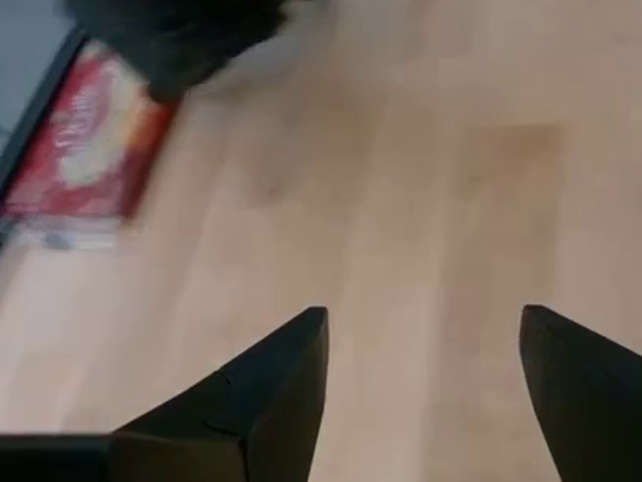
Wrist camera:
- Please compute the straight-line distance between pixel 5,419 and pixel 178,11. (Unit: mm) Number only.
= 229
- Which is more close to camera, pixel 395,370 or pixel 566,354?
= pixel 566,354
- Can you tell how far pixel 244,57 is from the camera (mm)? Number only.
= 347
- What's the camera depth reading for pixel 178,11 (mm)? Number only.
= 230
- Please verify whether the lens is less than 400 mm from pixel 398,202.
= Yes.
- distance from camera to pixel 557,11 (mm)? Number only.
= 255
